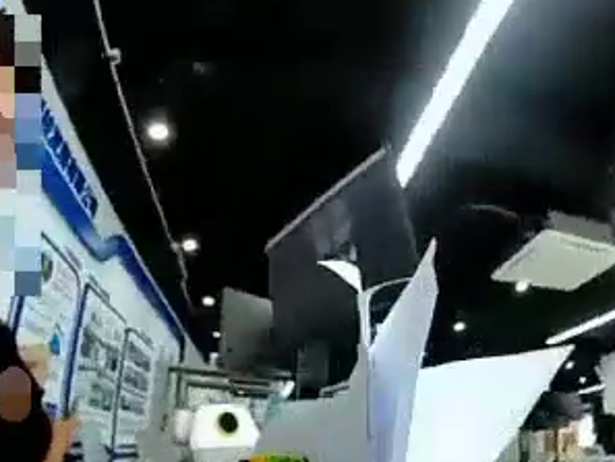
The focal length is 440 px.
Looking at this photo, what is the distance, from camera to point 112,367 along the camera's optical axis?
3.22 metres

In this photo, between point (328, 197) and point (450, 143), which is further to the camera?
point (450, 143)

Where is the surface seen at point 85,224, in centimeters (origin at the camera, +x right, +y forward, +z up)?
(-148.6, 268.1, 11.5)

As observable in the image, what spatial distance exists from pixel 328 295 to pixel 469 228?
2.84m

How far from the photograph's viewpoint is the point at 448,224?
3.58 meters

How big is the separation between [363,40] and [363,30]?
72 millimetres

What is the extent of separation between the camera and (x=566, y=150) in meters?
2.61

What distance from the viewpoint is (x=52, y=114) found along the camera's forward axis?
6.769 ft

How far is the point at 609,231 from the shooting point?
2.98 meters

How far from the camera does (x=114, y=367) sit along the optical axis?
3.28 meters

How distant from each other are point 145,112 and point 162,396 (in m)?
3.38

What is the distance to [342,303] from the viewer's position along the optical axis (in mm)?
1017

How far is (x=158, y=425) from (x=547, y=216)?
179.05 inches

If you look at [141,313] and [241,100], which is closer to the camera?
[241,100]

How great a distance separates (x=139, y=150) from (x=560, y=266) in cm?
347.8

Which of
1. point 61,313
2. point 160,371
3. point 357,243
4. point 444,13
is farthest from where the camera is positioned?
point 160,371

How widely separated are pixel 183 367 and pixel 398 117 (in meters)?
3.84

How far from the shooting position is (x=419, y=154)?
2425 mm

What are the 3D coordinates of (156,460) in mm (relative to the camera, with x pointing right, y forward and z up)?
(-1726, 4052, -2362)

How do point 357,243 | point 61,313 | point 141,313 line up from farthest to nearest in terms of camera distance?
point 141,313 > point 61,313 > point 357,243

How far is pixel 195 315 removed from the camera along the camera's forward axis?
594.4 centimetres

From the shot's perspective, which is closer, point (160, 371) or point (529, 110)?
point (529, 110)

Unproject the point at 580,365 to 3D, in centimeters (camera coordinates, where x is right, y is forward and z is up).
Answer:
(408.8, 538.1, -185.9)
